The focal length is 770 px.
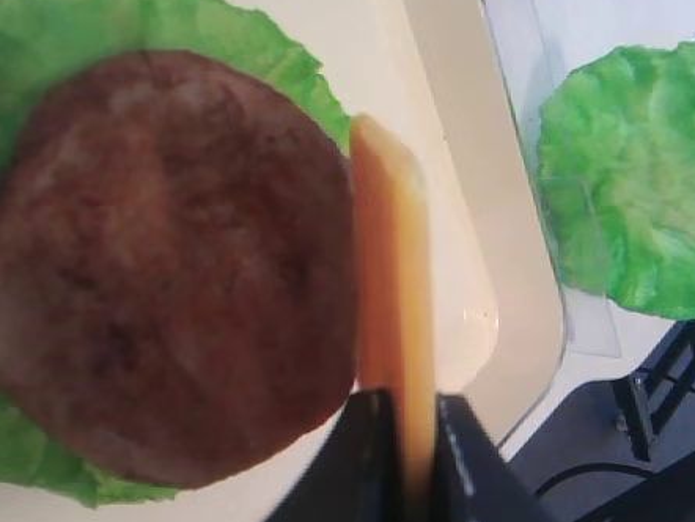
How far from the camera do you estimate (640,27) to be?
0.34 m

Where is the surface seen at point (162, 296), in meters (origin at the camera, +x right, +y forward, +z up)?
(-0.035, 0.152, -0.007)

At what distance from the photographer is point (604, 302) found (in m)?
0.28

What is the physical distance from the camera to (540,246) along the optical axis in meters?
0.26

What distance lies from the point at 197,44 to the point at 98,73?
0.03 metres

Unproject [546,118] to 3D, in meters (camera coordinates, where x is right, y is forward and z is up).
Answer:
(0.073, 0.280, 0.053)

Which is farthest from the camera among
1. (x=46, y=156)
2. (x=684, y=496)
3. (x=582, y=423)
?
(x=582, y=423)

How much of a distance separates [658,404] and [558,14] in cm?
130.5

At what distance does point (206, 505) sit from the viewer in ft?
0.70

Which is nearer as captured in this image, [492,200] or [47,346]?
[47,346]

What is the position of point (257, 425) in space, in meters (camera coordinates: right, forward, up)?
(-0.019, 0.164, -0.034)

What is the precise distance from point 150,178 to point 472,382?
0.538ft

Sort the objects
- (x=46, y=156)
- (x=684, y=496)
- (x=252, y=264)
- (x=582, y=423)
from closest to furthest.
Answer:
1. (x=46, y=156)
2. (x=252, y=264)
3. (x=684, y=496)
4. (x=582, y=423)

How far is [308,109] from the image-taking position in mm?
188

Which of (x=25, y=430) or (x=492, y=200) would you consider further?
(x=492, y=200)

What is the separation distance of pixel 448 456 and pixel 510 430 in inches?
6.95

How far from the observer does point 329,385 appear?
0.569 ft

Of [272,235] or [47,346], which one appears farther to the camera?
[272,235]

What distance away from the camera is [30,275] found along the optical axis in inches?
5.43

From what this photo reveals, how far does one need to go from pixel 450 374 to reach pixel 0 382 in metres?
0.17

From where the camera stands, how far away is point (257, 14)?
17.9cm

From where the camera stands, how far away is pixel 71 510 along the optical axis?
0.19 meters

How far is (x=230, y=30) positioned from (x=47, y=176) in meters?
0.06
